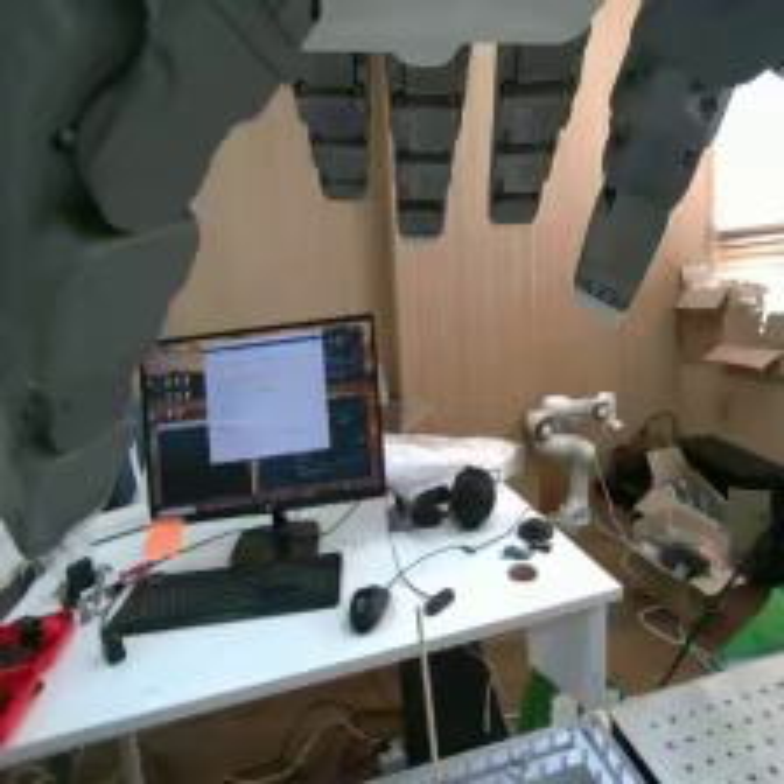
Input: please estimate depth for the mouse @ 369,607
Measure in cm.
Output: Looking through the camera, the mouse @ 369,607 is about 80.2cm away.
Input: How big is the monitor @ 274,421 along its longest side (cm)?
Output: The true length of the monitor @ 274,421, not its pixel size, is 51.5cm.
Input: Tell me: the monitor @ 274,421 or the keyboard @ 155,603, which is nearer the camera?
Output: Between the monitor @ 274,421 and the keyboard @ 155,603, the one more in the foreground is the keyboard.
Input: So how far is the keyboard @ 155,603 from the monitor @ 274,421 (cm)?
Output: Going straight from the keyboard @ 155,603 to the monitor @ 274,421 covers 35.9cm.
